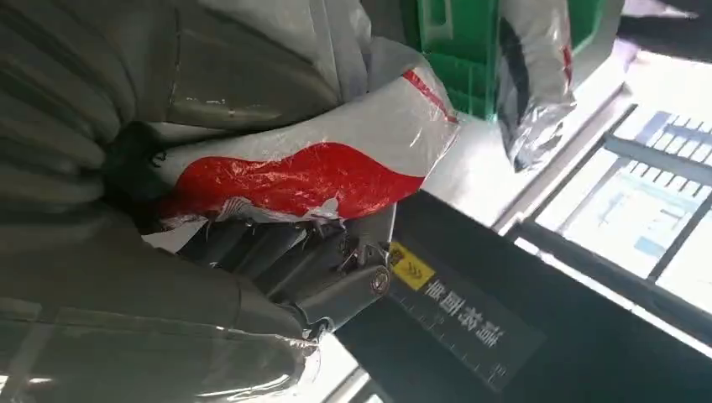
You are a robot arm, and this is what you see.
which is deeper the surface at (401, 254) or the surface at (440, 352) -> The surface at (401, 254).
Could you figure out which of the surface at (551, 142) and the surface at (536, 271) is farther away? -> The surface at (551, 142).
Camera-to-surface at (595, 130) range? -> 3030 millimeters.
hey which is further back, the surface at (491, 132) or the surface at (606, 147) -> The surface at (606, 147).
